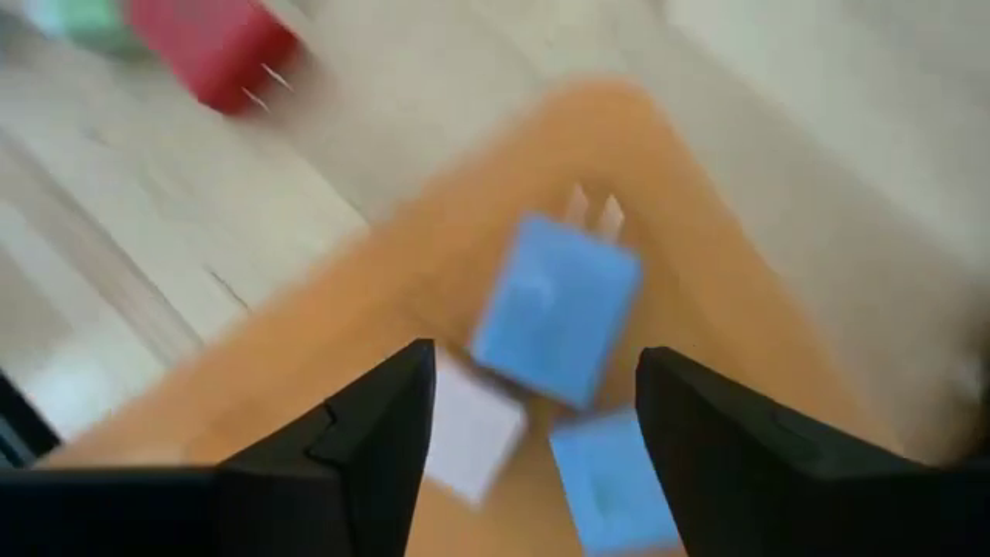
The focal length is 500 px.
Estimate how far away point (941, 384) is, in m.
0.177
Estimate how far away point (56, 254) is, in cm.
24.3
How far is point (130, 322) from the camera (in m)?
0.237
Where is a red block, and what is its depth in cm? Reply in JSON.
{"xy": [218, 39], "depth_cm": 19.6}
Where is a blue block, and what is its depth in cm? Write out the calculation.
Pixel: (568, 280)
Edge pixels: (526, 385), (588, 235)
Apparent size = sqrt((588 - 526)^2 + (385 - 235)^2) = 162 px
Actual size ≈ 5.6 cm
Distance from the camera = focal length * actual size / apparent size = 500 * 5.6 / 162 = 17.3 cm
